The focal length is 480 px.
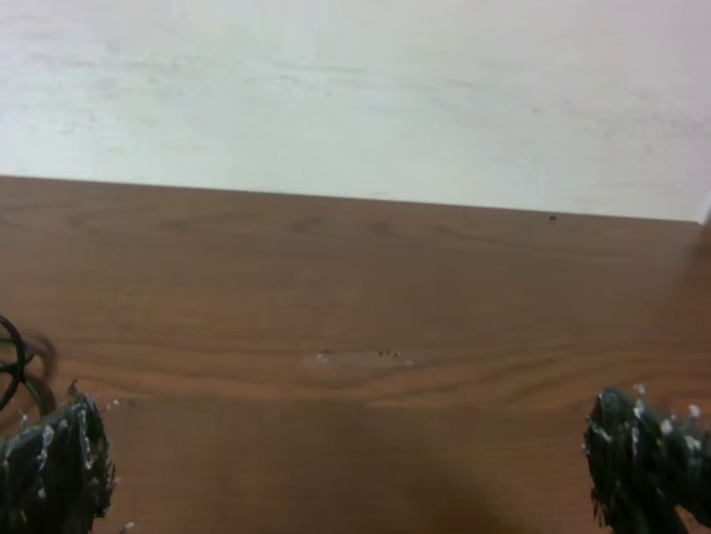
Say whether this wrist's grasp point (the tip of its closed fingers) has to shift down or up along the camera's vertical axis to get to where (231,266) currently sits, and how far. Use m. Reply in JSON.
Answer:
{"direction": "up", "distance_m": 0.035}

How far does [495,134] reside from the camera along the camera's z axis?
0.574 m

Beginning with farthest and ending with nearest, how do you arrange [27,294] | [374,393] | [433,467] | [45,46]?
[45,46]
[27,294]
[374,393]
[433,467]

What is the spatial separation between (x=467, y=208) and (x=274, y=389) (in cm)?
38.4

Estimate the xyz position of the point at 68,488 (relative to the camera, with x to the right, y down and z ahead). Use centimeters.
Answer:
(-4.7, 3.6, 7.7)

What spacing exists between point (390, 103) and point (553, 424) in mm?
383

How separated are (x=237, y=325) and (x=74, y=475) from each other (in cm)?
30.0

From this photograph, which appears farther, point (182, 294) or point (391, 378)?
point (182, 294)

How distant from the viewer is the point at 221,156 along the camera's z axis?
569 millimetres

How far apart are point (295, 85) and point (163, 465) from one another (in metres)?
0.416

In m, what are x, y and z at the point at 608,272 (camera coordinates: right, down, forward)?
(0.260, 0.005, 0.503)

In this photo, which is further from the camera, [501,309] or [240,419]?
[501,309]

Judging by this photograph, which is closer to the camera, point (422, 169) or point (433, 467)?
point (433, 467)

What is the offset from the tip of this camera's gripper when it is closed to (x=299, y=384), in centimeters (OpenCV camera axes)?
(-3.4, 4.6, 23.2)

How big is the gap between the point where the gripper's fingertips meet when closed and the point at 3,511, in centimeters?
5.4

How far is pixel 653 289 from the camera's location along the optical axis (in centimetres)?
48.1

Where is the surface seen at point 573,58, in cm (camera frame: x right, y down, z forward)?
(24.2, -23.1, 53.7)

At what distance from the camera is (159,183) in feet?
1.909

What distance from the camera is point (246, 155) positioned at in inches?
22.48

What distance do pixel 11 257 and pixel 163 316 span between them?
7.07 inches

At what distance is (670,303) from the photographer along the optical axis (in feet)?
1.514

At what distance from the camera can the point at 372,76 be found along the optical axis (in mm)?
535

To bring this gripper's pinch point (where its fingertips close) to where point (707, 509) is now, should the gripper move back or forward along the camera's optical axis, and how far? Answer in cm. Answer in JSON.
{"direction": "back", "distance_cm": 2.9}

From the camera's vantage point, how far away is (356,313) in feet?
1.317

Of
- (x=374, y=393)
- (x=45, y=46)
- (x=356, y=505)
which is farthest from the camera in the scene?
(x=45, y=46)

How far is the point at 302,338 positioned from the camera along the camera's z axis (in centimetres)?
36.9

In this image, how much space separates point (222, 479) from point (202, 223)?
12.57 inches
